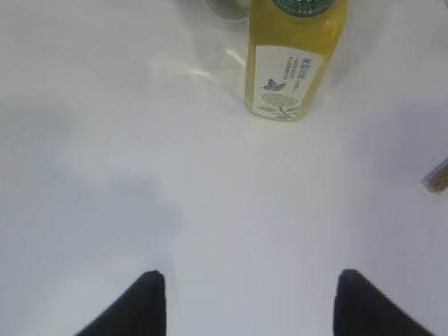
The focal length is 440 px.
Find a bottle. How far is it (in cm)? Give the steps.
Location: (295, 52)
Edges: (248, 50), (333, 55)
Span in the image = sqrt((333 - 248)^2 + (55 - 50)^2) = 85 px
Actual span ≈ 5.5 cm
Distance from the camera = focal length * actual span / span in the image = 440 * 5.5 / 85 = 28.5 cm
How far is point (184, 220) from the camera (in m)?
0.369
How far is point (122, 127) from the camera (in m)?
0.384
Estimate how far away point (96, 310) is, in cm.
35.4
